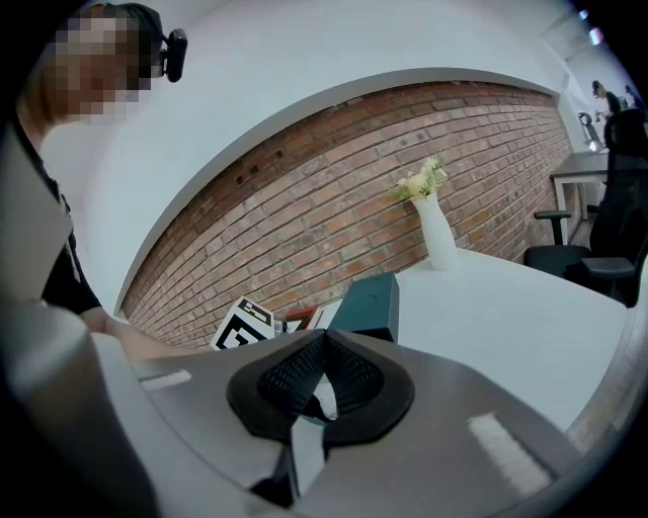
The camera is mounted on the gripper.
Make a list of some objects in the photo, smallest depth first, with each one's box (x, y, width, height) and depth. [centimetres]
yellow flower bouquet: [394, 158, 54, 42], 33.9 cm
dark green box: [329, 272, 70, 71], 35.6 cm
white vase: [412, 192, 46, 78], 40.5 cm

